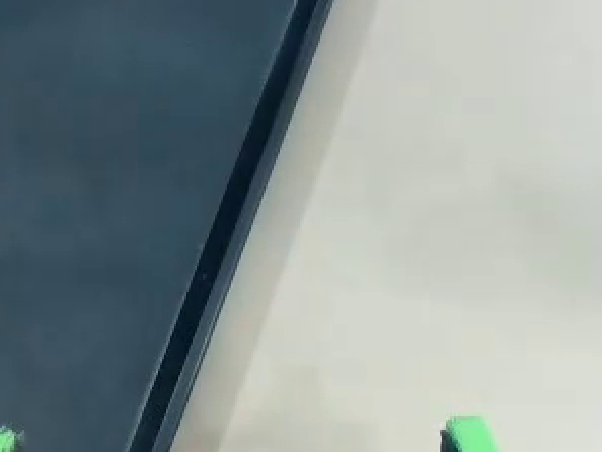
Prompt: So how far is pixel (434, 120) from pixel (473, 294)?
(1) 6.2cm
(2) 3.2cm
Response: (1)

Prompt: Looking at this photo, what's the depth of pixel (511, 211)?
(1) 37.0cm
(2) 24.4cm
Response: (2)

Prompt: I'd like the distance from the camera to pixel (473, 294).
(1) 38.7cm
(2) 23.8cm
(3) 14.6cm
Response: (2)

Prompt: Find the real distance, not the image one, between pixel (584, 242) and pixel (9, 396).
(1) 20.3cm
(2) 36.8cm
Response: (1)

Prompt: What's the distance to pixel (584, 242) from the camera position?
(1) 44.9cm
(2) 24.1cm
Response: (2)

